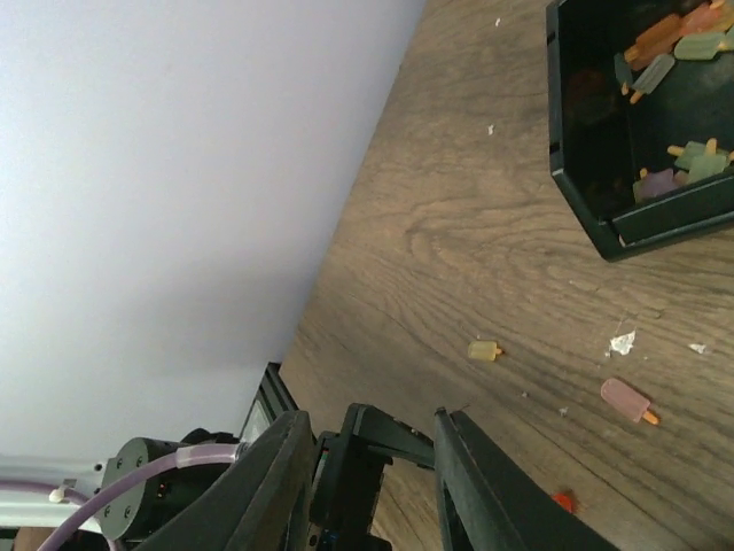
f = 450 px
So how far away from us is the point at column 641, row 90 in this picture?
It's about 12 in away.
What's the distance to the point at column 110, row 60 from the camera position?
I'd estimate 23 in.
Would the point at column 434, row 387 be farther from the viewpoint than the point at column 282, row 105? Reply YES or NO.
NO
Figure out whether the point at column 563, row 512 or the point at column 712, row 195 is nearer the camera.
The point at column 563, row 512, it seems.
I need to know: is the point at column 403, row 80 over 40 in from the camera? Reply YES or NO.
NO
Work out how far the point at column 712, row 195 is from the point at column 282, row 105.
My estimate is 24 in.
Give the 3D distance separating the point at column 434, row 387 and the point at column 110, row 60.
They're about 23 in apart.
